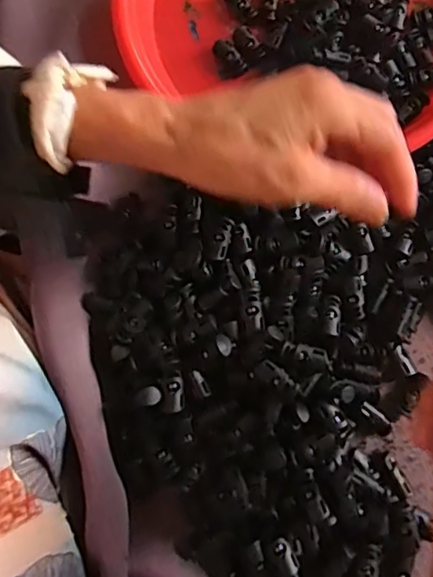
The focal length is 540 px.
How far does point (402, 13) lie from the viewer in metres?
0.340

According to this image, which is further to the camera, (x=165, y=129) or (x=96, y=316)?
(x=96, y=316)

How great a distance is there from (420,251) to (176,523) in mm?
221

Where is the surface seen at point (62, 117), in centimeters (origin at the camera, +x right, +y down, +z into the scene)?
(-6.7, -7.7, 24.2)

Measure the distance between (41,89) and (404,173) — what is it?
0.556 ft

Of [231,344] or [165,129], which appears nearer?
[165,129]

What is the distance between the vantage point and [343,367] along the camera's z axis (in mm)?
336

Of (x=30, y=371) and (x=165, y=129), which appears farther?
(x=30, y=371)

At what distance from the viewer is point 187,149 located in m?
0.233

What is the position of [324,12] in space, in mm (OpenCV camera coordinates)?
(72, -186, 337)

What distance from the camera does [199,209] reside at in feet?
1.130

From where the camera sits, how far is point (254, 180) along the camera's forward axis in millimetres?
237

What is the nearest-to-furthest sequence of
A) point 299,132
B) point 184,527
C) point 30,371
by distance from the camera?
1. point 299,132
2. point 30,371
3. point 184,527

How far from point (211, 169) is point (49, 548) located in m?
0.211

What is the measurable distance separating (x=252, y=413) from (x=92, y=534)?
10.4 cm

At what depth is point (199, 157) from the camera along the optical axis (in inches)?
9.23

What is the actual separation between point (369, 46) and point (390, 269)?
5.98 inches

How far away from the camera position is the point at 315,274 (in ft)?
1.075

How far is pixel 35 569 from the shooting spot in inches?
11.99

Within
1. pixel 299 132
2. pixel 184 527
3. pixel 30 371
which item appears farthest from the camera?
pixel 184 527

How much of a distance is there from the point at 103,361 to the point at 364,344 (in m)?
0.162

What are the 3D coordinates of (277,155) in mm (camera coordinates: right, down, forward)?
(27, -58, 230)

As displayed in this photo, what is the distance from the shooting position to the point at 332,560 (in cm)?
32.8
